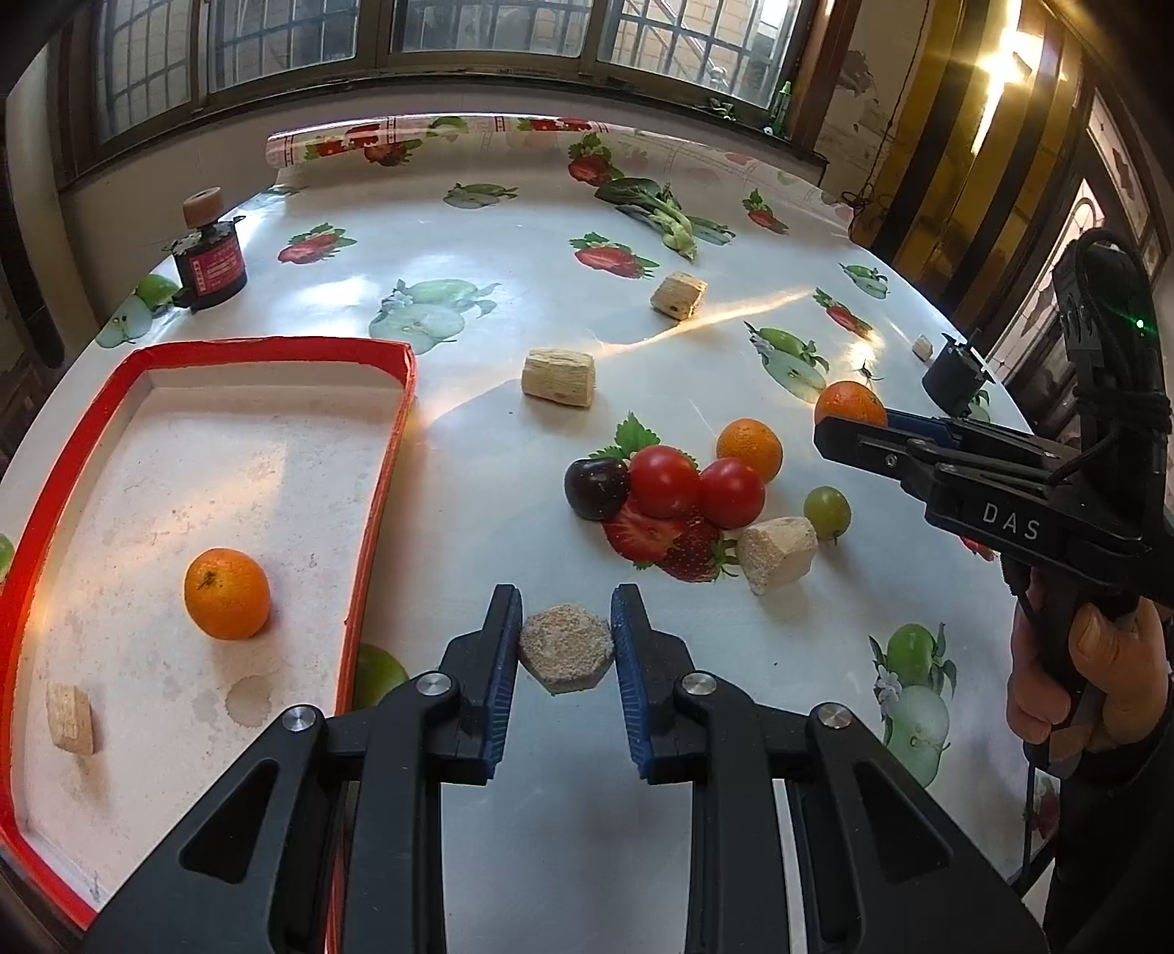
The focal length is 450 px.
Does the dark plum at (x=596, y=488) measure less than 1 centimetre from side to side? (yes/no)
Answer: No
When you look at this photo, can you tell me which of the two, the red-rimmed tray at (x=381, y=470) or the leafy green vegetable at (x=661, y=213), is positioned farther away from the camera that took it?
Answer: leafy green vegetable
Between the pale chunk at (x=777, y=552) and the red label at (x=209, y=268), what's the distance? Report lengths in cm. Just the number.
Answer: 41.2
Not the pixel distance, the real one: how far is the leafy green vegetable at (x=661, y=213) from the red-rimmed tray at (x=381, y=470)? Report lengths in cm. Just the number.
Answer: 41.9
